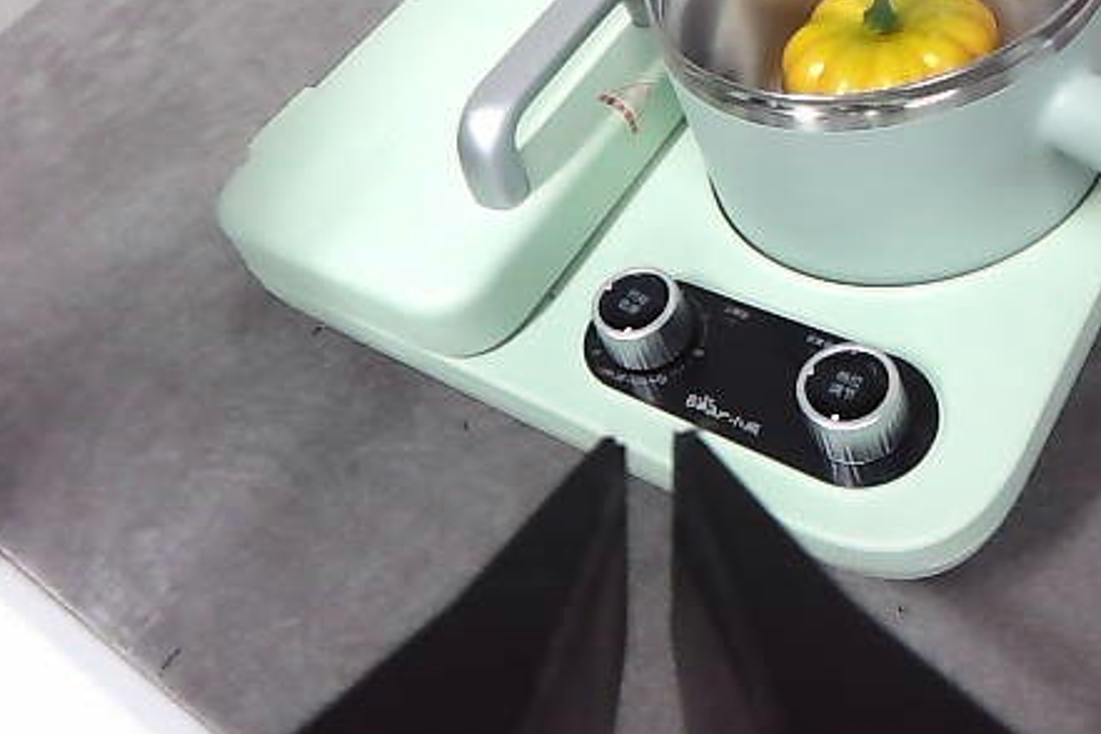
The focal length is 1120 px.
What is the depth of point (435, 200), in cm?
44.6
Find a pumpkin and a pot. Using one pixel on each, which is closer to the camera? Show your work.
Pumpkin: pixel (890, 38), depth ≈ 40.4 cm
Pot: pixel (900, 171), depth ≈ 35.0 cm
Compare the depths: 35.0 < 40.4
Closer to the camera: pot
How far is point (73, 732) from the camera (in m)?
0.437
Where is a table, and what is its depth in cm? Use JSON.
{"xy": [126, 283], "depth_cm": 61.3}
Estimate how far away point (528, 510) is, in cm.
44.4
